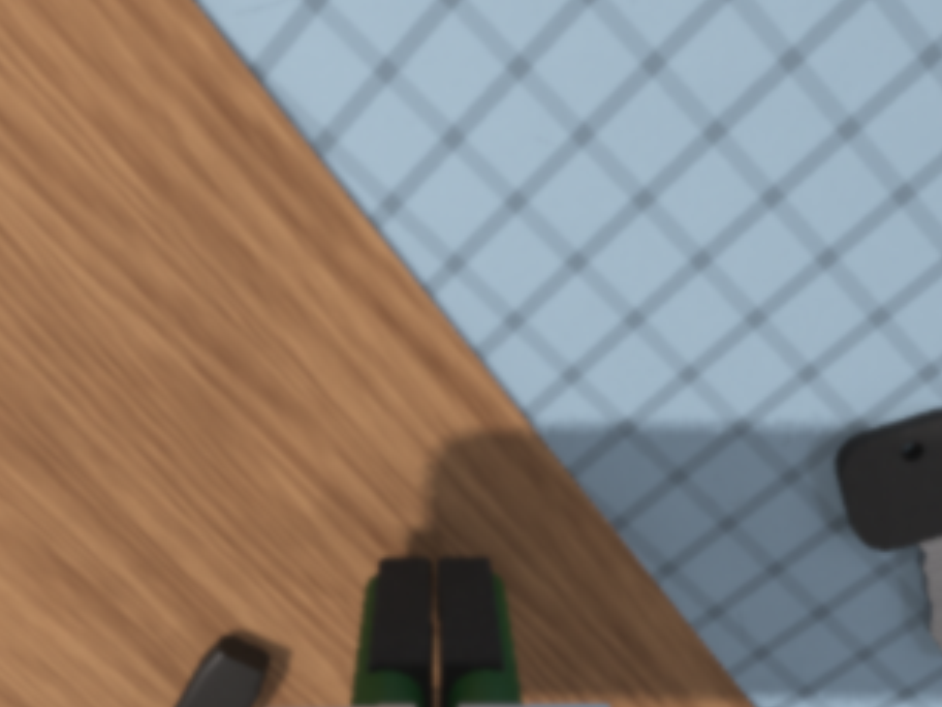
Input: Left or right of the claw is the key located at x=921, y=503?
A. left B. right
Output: B. right
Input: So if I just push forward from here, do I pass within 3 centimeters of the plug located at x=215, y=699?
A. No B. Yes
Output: A. No
